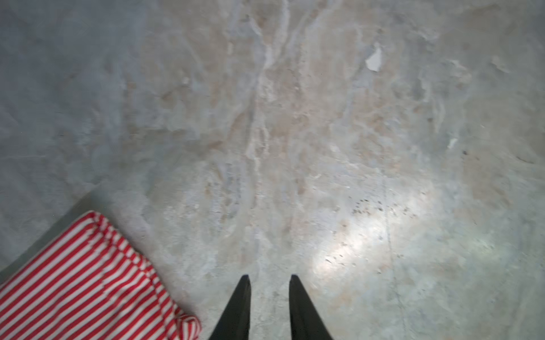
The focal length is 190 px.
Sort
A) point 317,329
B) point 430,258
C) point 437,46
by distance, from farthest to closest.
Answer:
point 430,258, point 437,46, point 317,329

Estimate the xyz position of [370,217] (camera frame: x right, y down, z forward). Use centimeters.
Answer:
(10.9, 4.3, 20.5)

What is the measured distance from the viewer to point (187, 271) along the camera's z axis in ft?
0.71

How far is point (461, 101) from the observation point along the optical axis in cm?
19.2

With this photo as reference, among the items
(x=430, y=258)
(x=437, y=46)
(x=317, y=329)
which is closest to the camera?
(x=317, y=329)

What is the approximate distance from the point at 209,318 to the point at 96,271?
0.414ft

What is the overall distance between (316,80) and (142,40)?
0.589ft

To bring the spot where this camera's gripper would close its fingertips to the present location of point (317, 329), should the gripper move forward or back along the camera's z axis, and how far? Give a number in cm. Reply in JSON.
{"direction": "back", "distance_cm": 3.2}

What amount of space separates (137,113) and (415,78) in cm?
28.4

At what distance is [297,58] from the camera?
0.19 meters

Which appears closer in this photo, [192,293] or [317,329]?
[317,329]

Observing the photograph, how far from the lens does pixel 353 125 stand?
0.20 metres

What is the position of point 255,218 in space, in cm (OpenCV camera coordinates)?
(-1.4, 4.5, 20.8)

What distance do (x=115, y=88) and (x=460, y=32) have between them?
348mm

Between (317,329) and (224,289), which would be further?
(224,289)

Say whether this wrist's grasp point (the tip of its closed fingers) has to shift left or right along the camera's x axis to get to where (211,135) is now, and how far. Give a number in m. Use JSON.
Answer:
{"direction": "left", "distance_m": 0.059}

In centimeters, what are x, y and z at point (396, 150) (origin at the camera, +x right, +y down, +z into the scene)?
(13.2, -2.4, 19.8)

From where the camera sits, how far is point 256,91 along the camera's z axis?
0.638 ft

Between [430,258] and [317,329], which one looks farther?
[430,258]

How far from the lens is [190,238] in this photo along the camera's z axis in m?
0.21

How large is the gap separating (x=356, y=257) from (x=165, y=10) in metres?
0.31

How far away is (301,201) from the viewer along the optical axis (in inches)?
8.07

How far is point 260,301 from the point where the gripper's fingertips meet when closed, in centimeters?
15.0

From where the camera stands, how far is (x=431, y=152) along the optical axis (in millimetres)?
198

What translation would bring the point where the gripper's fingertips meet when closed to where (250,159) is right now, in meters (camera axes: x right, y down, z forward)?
(-0.018, -0.066, 0.107)

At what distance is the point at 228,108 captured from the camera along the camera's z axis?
19.7cm

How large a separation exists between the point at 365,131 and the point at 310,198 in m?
0.09
